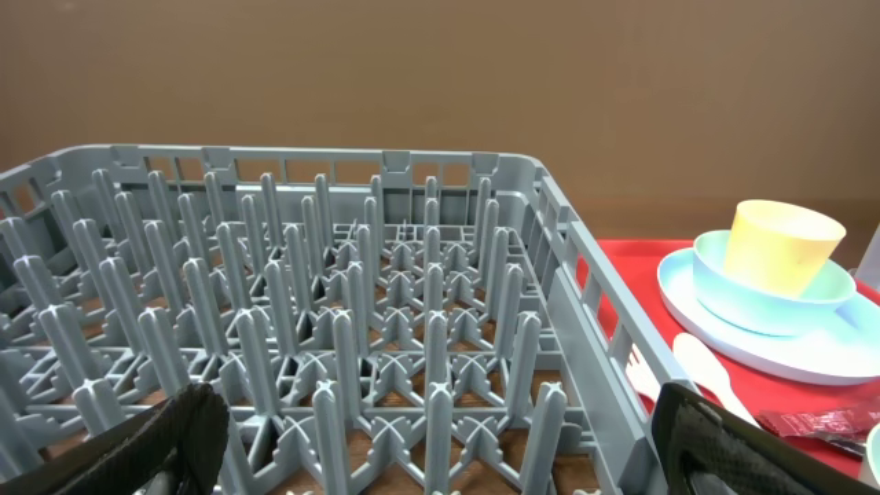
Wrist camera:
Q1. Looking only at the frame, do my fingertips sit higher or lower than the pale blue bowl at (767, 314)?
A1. lower

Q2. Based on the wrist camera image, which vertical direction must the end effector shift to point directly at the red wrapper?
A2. down

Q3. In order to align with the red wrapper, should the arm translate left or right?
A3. right

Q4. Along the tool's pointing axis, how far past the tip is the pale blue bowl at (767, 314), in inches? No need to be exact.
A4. 9

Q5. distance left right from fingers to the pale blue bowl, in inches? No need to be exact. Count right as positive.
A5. 11

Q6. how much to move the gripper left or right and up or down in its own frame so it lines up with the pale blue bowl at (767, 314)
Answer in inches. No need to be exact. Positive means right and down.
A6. (11, 5)

